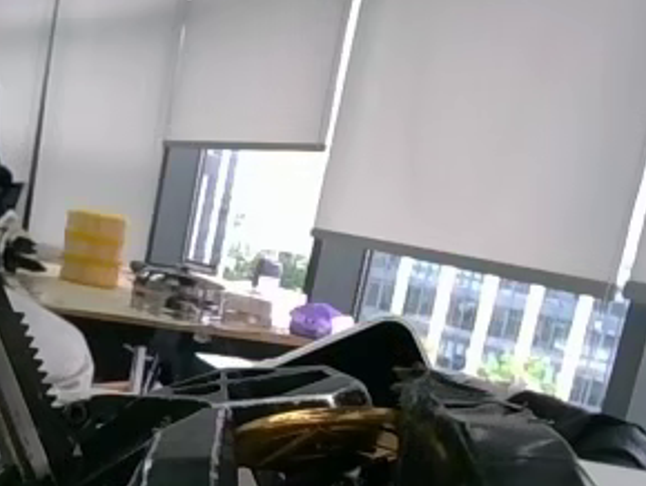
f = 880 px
What's the depth of the point at (223,413) in this frame? Answer in a sentence.
It's roughly 0.08 m from the lens.
How far back from the lens is the point at (312,444)? Tell me briefly.
About 0.10 m.
I want to know how far the point at (112,469) is from the camera. Tell me briefly.
Around 0.16 m.
Check whether the distance from the camera to the point at (34,406) is below 0.3 m. (yes/no)
Yes.
